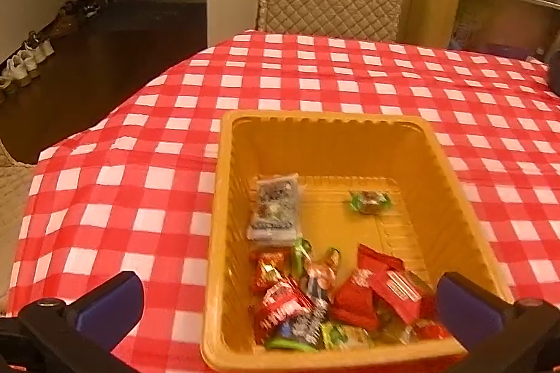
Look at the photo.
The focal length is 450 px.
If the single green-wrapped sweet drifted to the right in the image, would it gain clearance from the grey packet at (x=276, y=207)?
Yes
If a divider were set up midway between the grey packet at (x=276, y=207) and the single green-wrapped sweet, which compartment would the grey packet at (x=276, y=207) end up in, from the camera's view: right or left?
Left
